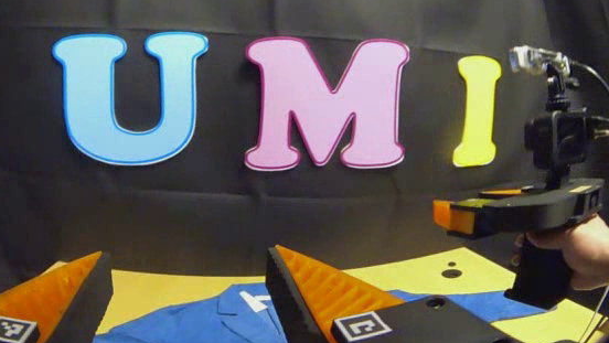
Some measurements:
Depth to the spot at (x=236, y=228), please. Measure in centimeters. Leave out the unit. 75.2
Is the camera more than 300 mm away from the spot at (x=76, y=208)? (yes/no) Yes
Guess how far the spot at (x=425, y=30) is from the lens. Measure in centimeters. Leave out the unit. 69.5
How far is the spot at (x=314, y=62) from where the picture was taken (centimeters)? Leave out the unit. 66.3
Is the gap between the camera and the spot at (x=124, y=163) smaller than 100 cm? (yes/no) Yes
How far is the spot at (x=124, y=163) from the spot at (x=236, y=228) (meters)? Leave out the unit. 0.287
